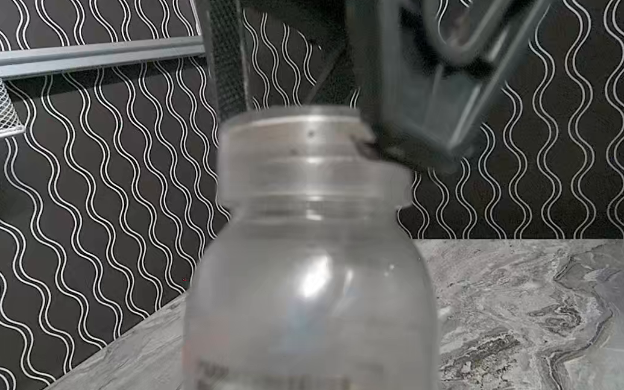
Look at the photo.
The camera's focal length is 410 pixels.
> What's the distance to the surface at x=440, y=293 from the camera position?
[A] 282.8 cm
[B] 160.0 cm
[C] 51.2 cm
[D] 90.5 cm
C
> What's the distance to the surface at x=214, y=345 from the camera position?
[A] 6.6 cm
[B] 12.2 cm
A
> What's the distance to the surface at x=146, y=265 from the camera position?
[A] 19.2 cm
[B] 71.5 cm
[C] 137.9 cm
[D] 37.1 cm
B
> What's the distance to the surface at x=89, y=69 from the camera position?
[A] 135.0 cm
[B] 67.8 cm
B
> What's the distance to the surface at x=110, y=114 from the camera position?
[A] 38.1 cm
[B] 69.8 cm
B
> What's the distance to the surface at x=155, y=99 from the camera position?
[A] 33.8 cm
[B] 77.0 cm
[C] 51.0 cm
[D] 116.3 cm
B
